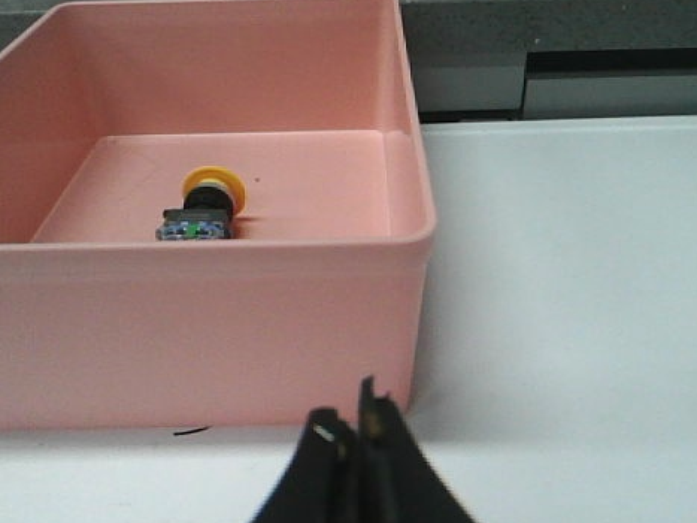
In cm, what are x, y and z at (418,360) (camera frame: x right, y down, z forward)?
(3.4, 4.8, 35.4)

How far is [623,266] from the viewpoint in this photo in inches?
16.33

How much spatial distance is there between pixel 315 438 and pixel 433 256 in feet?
1.10

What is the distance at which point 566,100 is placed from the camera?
1.896 ft

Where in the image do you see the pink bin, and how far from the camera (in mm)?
[152, 323], 281 mm

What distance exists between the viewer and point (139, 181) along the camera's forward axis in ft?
1.66

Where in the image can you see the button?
[203,206]

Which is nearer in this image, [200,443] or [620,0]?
[200,443]

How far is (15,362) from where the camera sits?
0.29 meters

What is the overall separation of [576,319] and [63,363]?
0.24 meters

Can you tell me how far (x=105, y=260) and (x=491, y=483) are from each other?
172 mm

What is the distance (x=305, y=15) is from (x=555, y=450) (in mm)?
344

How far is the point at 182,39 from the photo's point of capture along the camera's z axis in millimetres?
524

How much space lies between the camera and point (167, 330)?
11.18 inches

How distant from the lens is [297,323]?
0.28 meters

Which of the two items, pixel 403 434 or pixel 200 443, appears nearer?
pixel 403 434

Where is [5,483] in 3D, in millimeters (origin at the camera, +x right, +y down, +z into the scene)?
(-140, 91, 302)

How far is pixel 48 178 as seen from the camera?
1.563 ft

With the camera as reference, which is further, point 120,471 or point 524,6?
point 524,6
